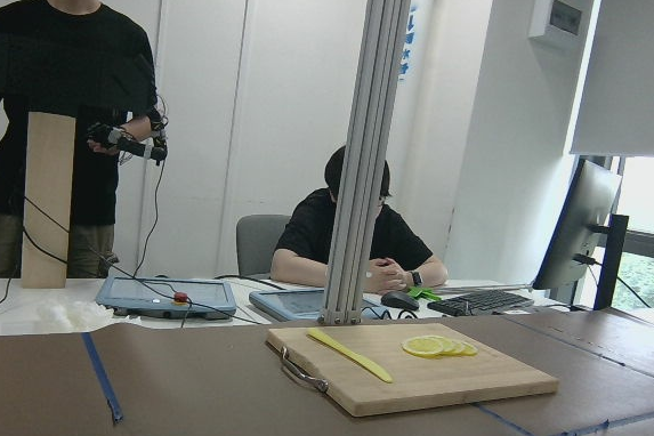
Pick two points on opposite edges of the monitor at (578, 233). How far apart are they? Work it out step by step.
Actual size: about 31.2 cm
Opposite edges: (559, 286), (603, 168)
Size in the image = sqrt((603 - 559)^2 + (286 - 168)^2) = 126 px
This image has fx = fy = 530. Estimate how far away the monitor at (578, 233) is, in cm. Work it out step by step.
Distance = focal length * actual size / size in the image = 530 * 31.2 / 126 = 131.2 cm
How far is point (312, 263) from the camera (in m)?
1.589
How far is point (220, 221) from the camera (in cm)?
279.8
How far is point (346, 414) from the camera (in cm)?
56.9
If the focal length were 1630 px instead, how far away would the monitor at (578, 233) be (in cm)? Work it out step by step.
Distance = focal length * actual size / size in the image = 1630 * 31.2 / 126 = 403.6 cm
